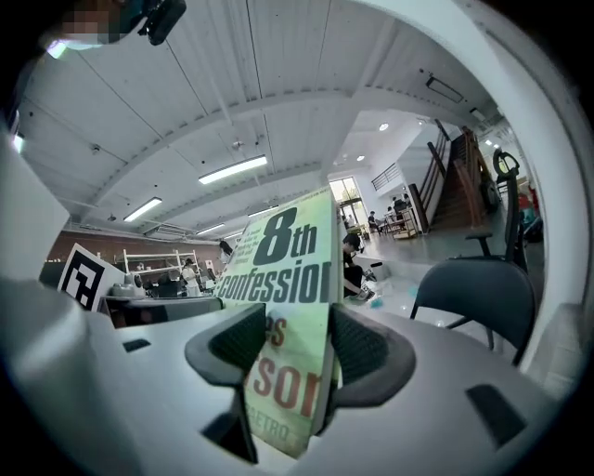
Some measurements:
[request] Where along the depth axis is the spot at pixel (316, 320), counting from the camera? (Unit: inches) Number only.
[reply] 3.4
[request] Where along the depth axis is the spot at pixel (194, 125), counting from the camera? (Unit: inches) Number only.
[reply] 47.0
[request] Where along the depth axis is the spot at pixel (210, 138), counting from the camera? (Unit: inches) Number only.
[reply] 63.6
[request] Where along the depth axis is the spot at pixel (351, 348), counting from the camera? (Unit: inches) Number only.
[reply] 2.5
